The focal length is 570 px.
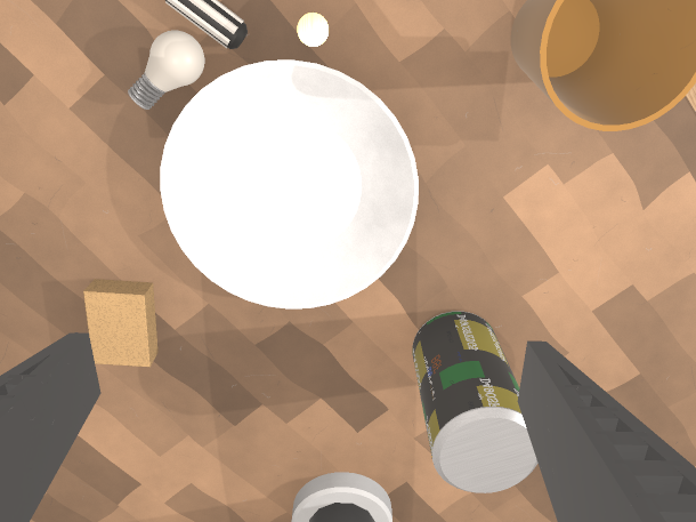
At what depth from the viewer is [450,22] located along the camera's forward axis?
35.6 centimetres

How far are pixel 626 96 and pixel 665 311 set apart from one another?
207 millimetres

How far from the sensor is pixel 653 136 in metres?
0.39

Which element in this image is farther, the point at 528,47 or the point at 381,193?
the point at 381,193

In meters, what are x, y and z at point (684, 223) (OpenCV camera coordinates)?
(0.241, -0.027, 0.410)

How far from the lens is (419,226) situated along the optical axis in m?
0.41

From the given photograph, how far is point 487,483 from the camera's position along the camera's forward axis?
349 mm

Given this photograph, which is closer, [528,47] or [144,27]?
[528,47]

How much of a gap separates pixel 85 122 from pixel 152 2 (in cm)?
9.1

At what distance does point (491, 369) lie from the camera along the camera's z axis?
367mm

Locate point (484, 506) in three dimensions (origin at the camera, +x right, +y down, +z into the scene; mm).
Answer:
(124, 224, 522)

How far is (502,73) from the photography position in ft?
1.21

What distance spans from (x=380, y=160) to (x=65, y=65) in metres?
0.21

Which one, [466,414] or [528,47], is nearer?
[528,47]

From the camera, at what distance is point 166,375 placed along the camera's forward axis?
1.518 feet

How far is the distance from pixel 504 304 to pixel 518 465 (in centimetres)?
13.1

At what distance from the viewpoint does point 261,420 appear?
0.48m
